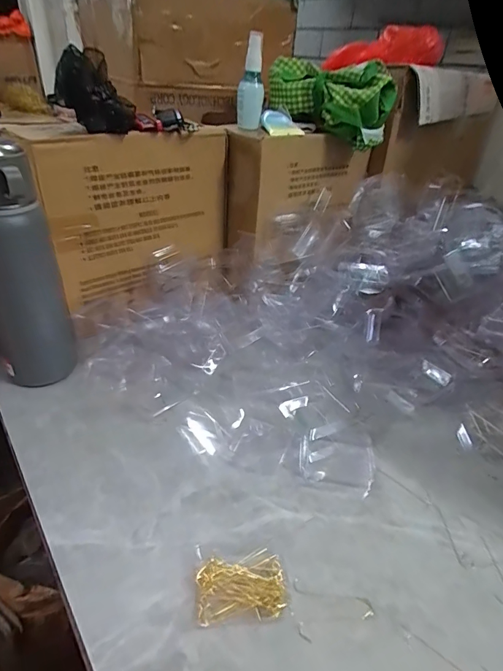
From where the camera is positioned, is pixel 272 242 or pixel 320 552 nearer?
pixel 320 552

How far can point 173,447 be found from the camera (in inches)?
17.42

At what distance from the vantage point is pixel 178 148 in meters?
0.563

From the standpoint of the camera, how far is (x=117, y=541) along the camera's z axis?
347 millimetres

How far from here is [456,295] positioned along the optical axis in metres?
0.613

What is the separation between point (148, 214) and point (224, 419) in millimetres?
325

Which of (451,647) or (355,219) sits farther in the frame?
(355,219)

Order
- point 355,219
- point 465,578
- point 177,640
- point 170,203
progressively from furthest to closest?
point 355,219 > point 170,203 > point 465,578 > point 177,640

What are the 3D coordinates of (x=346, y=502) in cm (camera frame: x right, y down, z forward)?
(9.6, 16.8, 39.5)

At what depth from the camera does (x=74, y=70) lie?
49.5cm

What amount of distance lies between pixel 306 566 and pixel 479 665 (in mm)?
138

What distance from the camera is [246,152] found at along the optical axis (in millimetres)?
606

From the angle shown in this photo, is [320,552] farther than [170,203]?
No

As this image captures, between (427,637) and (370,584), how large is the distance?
5.1 centimetres

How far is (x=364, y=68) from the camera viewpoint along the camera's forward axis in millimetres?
616

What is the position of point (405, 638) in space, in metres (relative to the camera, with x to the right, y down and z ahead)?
(0.118, 0.232, 0.300)

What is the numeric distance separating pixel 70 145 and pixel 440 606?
614 millimetres

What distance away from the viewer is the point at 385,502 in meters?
0.398

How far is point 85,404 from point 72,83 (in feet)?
1.380

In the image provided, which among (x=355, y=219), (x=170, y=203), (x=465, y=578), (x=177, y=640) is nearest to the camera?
(x=177, y=640)

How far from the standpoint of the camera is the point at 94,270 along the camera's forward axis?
566 millimetres

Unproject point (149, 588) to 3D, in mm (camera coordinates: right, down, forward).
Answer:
(-83, 206, 319)

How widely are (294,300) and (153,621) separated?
41.5 centimetres
